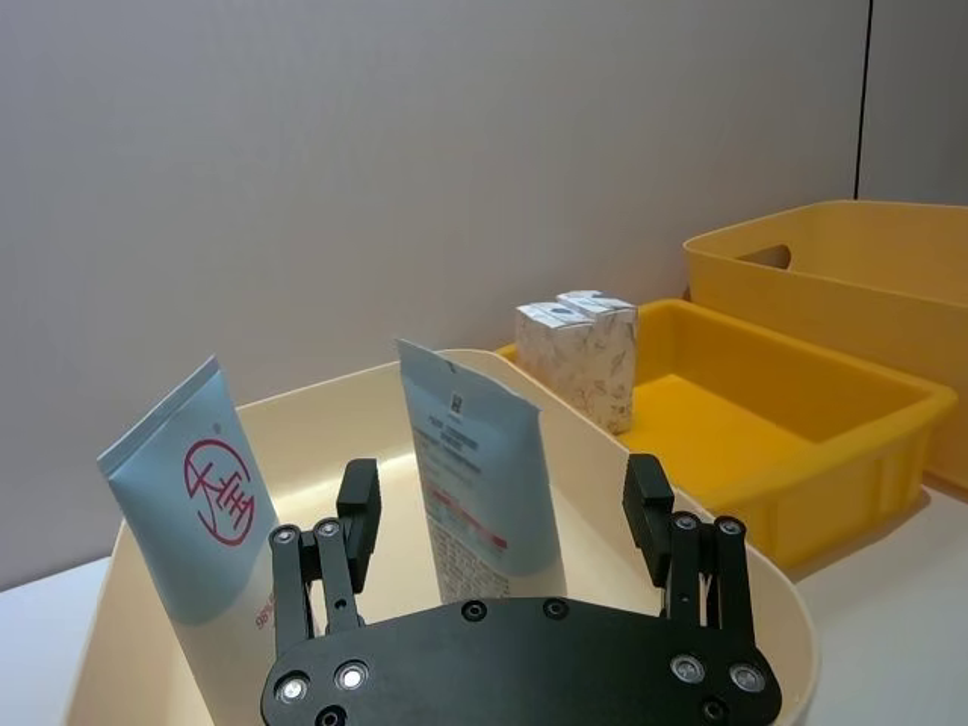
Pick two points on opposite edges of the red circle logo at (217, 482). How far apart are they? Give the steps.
Physical span ≈ 3.7 cm
Endpoints: (204, 441), (238, 544)
Apparent span = √((238 - 204)² + (544 - 441)²) = 108 px
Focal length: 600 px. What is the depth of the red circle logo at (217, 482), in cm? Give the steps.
Distance from the camera = focal length × physical span / apparent span = 600 × 3.7 / 108 = 20.6 cm
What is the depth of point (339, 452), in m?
0.45
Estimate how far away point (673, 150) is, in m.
0.49
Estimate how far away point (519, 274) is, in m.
0.47
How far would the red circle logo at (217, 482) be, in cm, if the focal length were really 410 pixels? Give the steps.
Distance from the camera = focal length × physical span / apparent span = 410 × 3.7 / 108 = 14.0 cm
